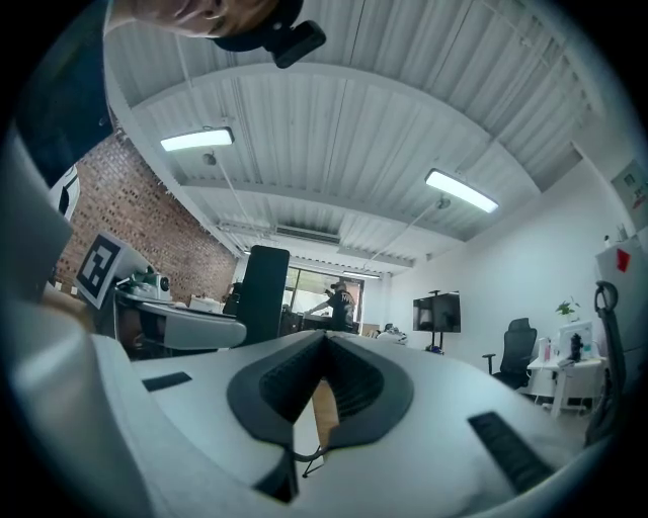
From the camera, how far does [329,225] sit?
329.5 centimetres

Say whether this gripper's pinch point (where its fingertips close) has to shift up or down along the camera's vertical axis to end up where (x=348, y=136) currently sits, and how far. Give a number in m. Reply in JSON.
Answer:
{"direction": "up", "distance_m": 1.489}

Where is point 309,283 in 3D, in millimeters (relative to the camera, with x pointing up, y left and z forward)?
(-855, 503, 5137)

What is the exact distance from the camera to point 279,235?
3259 mm

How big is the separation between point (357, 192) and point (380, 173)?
49.1 centimetres

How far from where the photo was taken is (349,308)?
214.8cm

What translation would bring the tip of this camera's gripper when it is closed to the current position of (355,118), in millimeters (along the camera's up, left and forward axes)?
(1566, -350, 1182)

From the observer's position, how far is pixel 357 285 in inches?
201.34

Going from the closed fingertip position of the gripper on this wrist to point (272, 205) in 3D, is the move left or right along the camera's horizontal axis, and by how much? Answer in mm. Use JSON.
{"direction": "left", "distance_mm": 1038}

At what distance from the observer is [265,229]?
11.725ft

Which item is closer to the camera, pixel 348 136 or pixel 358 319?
pixel 348 136

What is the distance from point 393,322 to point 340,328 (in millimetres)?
3274

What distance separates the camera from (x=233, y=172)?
7.182ft

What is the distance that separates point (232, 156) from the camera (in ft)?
6.180

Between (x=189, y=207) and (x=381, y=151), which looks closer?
(x=381, y=151)

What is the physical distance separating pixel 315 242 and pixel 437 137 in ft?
9.115

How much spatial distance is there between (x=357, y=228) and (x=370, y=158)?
1654mm

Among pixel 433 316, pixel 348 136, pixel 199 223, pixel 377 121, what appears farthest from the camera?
pixel 199 223

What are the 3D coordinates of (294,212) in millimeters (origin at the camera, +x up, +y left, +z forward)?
(953, 622, 3064)

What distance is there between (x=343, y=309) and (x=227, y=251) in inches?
172.92

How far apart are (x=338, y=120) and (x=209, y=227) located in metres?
3.859

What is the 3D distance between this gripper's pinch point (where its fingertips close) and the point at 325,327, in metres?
2.514

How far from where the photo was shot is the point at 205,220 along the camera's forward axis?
3.235 metres

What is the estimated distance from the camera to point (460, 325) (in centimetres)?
196.9

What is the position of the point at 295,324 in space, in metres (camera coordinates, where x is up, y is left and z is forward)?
(-0.985, 0.434, 2.167)

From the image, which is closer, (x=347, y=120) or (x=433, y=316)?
(x=347, y=120)

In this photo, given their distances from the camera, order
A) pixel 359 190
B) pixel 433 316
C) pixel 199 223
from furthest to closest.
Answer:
pixel 199 223 → pixel 433 316 → pixel 359 190
